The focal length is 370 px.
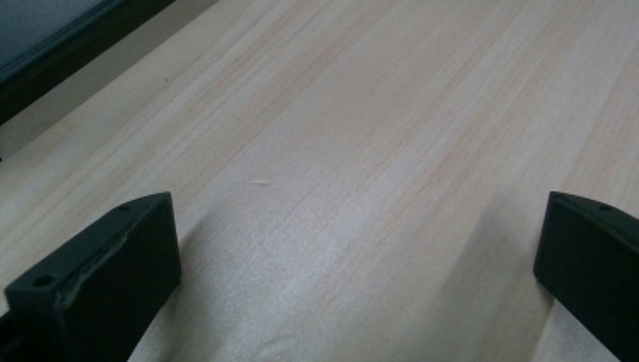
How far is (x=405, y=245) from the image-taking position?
121 millimetres

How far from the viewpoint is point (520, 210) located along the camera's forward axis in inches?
4.88

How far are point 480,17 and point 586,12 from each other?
0.157ft

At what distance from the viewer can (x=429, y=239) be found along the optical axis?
0.399ft

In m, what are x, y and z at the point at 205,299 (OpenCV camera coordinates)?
(-0.035, 0.037, 0.115)

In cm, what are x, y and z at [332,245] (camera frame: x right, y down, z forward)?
(0.4, 2.1, 12.2)

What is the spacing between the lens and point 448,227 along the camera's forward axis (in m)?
0.123

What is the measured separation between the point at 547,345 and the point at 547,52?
118 mm

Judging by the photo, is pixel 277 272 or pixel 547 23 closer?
pixel 277 272

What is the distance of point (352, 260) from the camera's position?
12.0 centimetres

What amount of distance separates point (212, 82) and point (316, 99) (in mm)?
44

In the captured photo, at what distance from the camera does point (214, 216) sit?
12.8 cm

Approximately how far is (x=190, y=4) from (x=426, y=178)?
139mm

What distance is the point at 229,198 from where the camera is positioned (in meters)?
0.131

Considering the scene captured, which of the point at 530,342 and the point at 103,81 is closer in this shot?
the point at 530,342

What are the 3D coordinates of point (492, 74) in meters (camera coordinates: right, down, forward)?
(0.071, -0.044, 0.151)

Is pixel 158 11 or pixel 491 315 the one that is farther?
pixel 158 11

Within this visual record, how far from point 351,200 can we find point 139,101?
9.6 centimetres

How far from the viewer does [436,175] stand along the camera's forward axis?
0.132 meters

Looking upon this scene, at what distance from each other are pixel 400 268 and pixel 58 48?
0.162 metres

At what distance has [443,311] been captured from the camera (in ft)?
0.362
